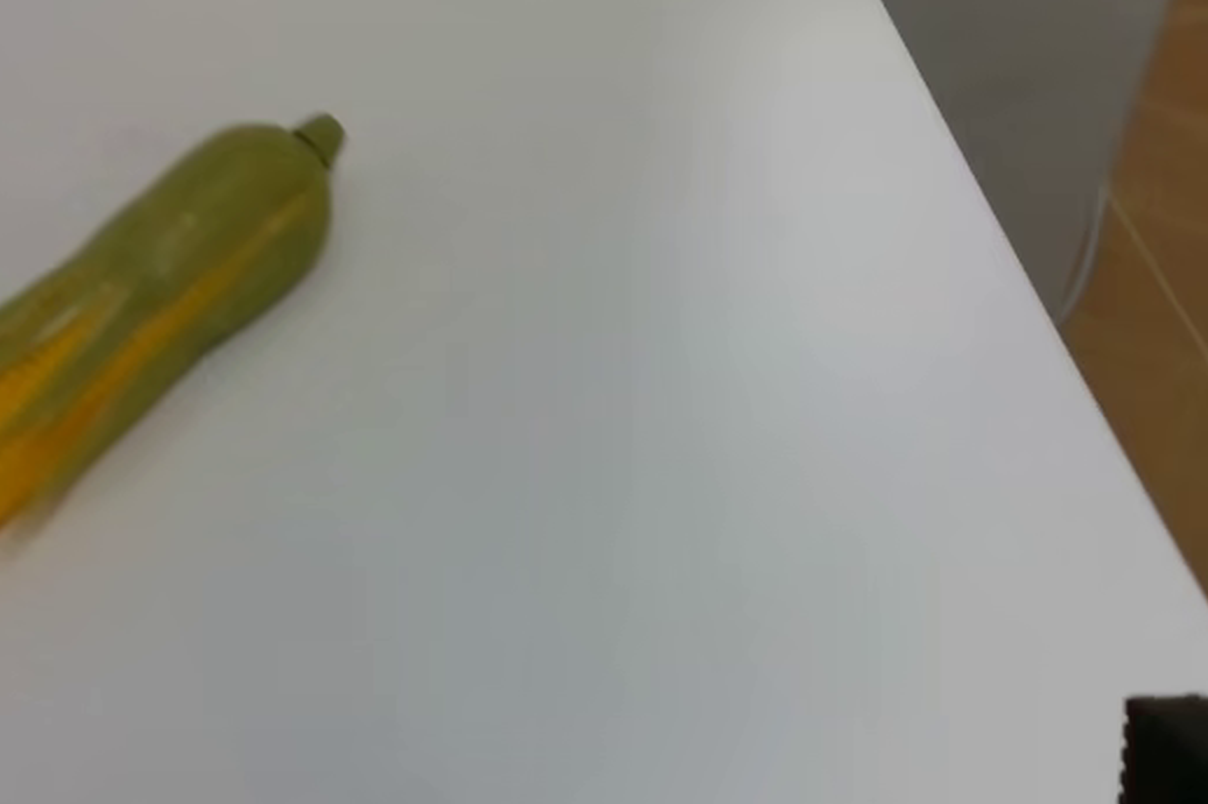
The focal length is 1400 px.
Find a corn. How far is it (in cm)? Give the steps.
Position in the image: (103, 346)
Edges: (55, 269), (165, 392)
Size in the image = sqrt((165 - 55)^2 + (392 - 269)^2) = 165 px
Physical size ≈ 4.9 cm
Distance = focal length * physical size / size in the image = 1400 * 4.9 / 165 = 41.6 cm
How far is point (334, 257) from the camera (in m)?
0.485
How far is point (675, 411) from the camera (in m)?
0.447
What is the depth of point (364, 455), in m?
0.441
